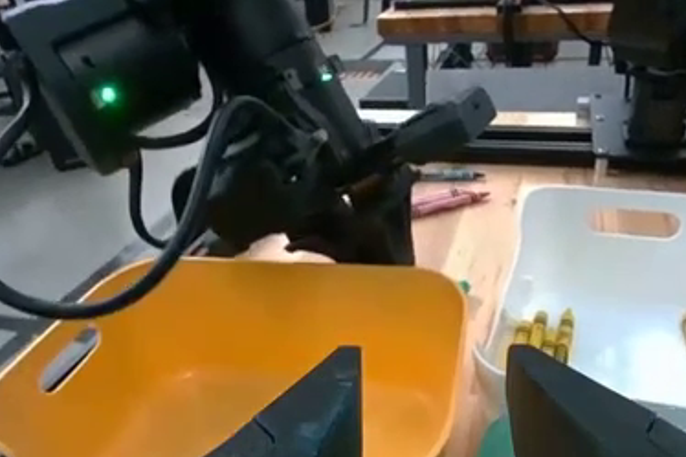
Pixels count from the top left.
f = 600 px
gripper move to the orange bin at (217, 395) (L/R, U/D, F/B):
0.11 m to the left, 0.13 m down and 0.21 m forward
